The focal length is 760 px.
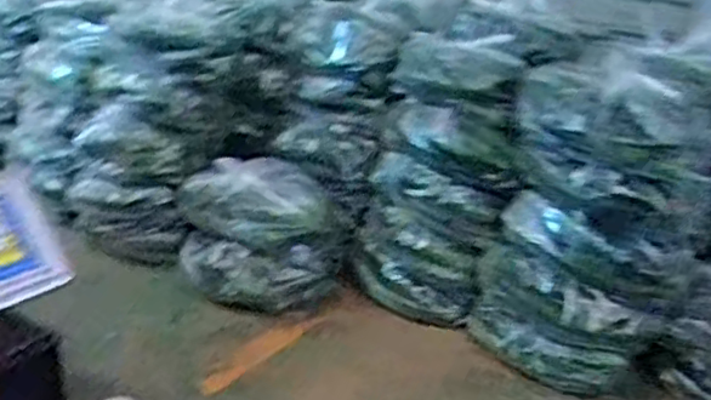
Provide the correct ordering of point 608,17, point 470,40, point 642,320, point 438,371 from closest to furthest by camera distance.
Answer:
point 642,320 < point 438,371 < point 470,40 < point 608,17

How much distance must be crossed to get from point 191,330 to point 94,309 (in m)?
0.338

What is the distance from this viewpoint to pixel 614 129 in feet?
4.786

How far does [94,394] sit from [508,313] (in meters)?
0.878

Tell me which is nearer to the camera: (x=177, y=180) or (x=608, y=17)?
(x=177, y=180)

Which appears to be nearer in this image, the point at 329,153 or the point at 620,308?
the point at 620,308

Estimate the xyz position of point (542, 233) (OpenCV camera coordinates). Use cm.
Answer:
(39.0, 6.9, 157.9)

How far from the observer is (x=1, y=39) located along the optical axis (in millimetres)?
2212

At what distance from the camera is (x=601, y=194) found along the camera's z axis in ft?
4.890

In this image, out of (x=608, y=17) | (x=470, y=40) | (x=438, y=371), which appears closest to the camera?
(x=438, y=371)

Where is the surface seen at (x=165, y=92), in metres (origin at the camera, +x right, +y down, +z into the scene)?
(-0.462, -0.261, 1.849)

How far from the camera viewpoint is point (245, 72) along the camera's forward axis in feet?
6.513

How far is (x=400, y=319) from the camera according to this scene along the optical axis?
5.852ft

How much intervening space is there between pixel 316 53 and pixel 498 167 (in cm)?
58.5

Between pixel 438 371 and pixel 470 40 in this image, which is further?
pixel 470 40

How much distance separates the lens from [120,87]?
5.860 ft

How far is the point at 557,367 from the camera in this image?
1.558m

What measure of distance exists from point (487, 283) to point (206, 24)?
87.6 cm

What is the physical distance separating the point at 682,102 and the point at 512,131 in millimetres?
345

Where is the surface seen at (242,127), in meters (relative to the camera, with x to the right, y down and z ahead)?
(-0.305, -0.194, 2.044)

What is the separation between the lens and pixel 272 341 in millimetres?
1723

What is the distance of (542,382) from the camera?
5.136 feet

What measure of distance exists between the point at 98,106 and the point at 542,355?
118.6cm
